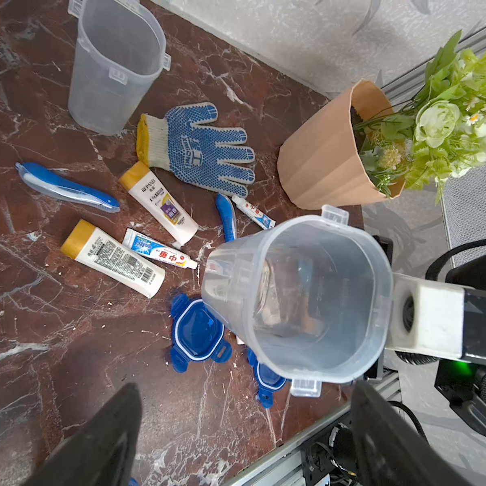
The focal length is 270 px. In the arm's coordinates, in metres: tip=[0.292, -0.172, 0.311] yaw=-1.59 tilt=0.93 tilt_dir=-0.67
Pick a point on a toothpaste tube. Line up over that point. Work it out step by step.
Toothpaste tube: pixel (137, 241)
Going straight down, the gripper lands at: (85, 334)
Error right in the picture: about 0.048 m
Error up in the picture: about 0.109 m
Picture right, in the arm's axes = (cos(yaw), sin(yaw)) = (cos(-1.59), sin(-1.59)) = (-0.019, -1.000)
Picture up, in the arm's axes = (-sin(yaw), cos(yaw)) = (1.000, -0.019)
Move = error right * picture right + error up * picture up = 0.048 * (-0.019, -1.000) + 0.109 * (1.000, -0.019) = (0.108, -0.050) m
New position = tip + move = (0.292, -0.172) + (0.108, -0.050) = (0.400, -0.222) m
Length of the move = sqrt(0.108^2 + (-0.050)^2) = 0.119 m
Lined up already (within 0.02 m)? 0.119 >= 0.02, so no
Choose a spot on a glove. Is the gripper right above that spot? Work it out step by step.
Glove: pixel (197, 150)
Going straight down, the gripper lands at: (85, 334)
Error right in the picture: about 0.126 m
Error up in the picture: about 0.259 m
Picture right, in the arm's axes = (cos(yaw), sin(yaw)) = (cos(-1.59), sin(-1.59)) = (-0.019, -1.000)
Picture up, in the arm's axes = (-sin(yaw), cos(yaw)) = (1.000, -0.019)
Move = error right * picture right + error up * picture up = 0.126 * (-0.019, -1.000) + 0.259 * (1.000, -0.019) = (0.257, -0.131) m
New position = tip + move = (0.292, -0.172) + (0.257, -0.131) = (0.549, -0.303) m
Length of the move = sqrt(0.257^2 + (-0.131)^2) = 0.288 m
Lined up (within 0.02 m)? 0.288 >= 0.02, so no
